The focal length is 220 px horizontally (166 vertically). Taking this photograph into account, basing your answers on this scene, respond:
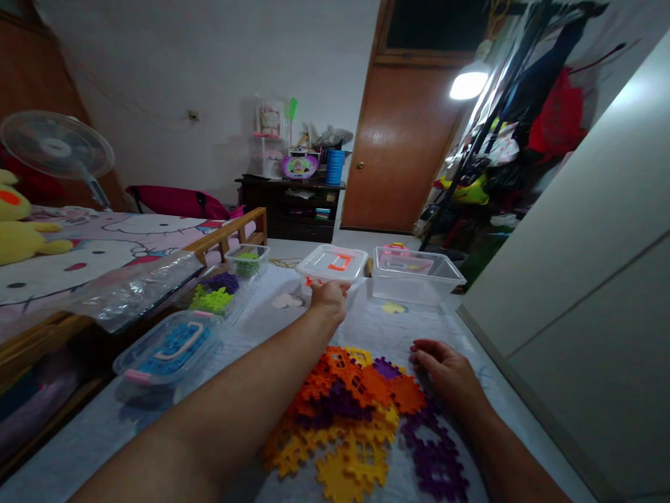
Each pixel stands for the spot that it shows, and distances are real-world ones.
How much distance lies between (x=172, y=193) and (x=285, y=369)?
1.387 m

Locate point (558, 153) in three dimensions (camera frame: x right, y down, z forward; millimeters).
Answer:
(1316, -777, 1389)

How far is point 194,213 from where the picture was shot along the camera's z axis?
1.218 m

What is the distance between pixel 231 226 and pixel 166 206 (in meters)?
0.780

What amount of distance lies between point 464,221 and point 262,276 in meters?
2.050

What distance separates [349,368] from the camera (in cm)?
33.1

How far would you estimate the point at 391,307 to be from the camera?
55.2cm

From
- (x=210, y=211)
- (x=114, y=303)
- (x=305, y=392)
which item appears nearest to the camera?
(x=305, y=392)

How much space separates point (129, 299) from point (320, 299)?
363 mm

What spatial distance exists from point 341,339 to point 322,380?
0.148m

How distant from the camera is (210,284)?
505mm

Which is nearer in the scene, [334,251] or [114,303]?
[114,303]

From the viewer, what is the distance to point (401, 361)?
40.6 centimetres

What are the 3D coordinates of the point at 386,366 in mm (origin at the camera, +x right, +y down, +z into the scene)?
(85, 259, 384)

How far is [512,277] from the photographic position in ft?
3.216

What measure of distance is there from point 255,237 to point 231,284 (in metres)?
0.662

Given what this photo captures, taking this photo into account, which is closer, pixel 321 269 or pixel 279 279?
pixel 321 269

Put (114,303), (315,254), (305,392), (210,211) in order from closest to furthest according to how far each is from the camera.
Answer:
1. (305,392)
2. (114,303)
3. (315,254)
4. (210,211)

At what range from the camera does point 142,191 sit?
1174mm

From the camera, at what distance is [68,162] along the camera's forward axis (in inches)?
42.42

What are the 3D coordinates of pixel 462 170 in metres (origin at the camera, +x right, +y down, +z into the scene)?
(0.663, -0.567, 1.191)

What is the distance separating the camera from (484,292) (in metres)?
1.127
